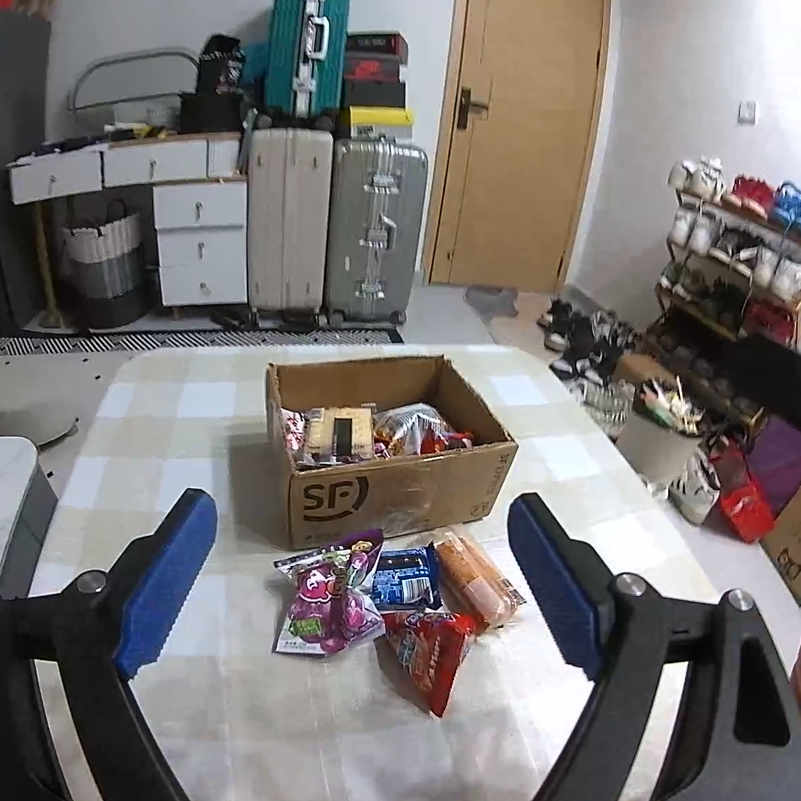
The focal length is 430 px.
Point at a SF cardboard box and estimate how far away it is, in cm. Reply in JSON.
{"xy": [410, 494], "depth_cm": 42.1}
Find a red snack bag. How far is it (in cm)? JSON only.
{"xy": [430, 644], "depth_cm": 30.6}
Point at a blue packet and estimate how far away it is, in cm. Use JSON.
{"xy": [407, 578], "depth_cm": 39.0}
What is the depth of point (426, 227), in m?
2.56
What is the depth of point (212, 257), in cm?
177.2
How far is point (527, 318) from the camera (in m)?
2.42
